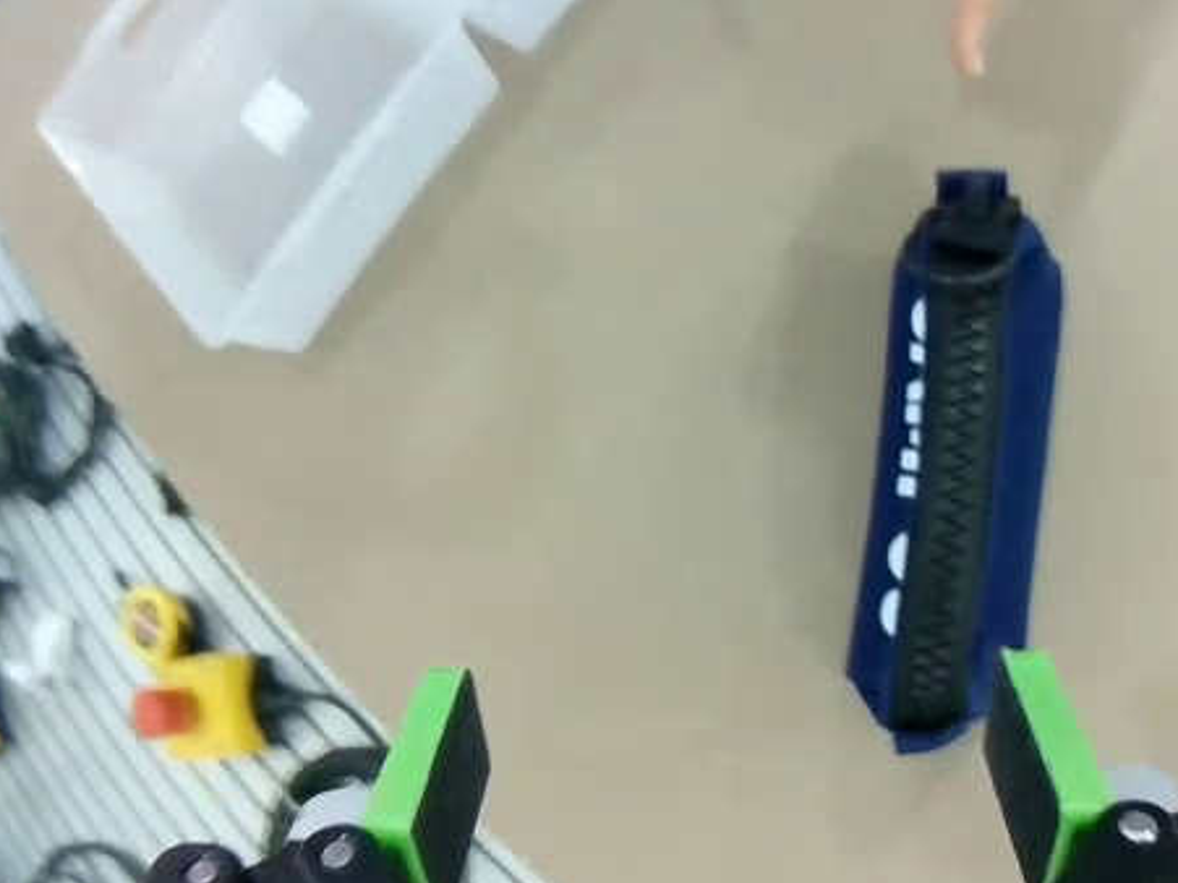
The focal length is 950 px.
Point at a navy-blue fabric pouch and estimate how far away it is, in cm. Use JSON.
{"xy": [978, 278], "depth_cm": 32.9}
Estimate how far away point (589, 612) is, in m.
0.45
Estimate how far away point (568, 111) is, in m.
0.50
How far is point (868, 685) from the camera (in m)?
0.39
